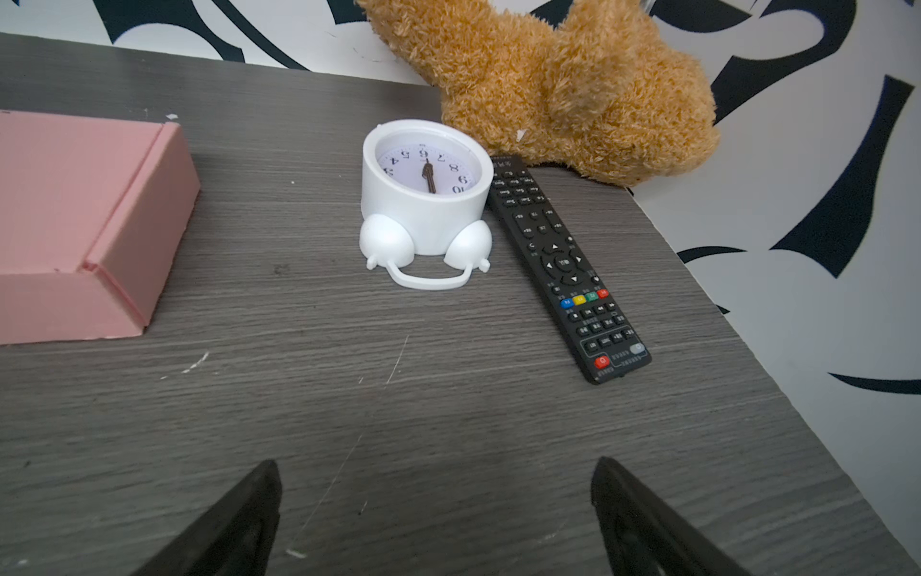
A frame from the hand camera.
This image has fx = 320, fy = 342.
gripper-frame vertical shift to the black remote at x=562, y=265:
up 0.6 cm
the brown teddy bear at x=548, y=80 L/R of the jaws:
right
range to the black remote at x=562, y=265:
21.6 cm
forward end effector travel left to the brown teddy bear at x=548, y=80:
20.7 cm
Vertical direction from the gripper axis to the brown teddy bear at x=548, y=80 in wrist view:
up
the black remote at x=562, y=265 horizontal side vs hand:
right
